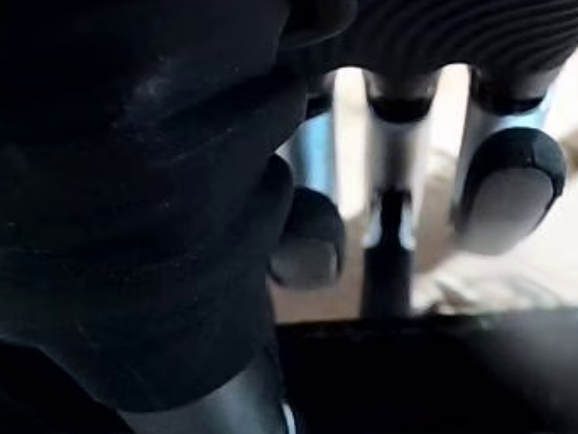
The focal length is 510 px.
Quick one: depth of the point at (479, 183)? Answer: 10.1 centimeters.
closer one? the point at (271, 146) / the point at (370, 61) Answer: The point at (271, 146).
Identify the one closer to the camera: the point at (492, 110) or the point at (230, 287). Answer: The point at (230, 287).
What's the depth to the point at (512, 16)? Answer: 7.8 centimeters.
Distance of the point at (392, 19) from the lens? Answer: 7.8 centimeters.
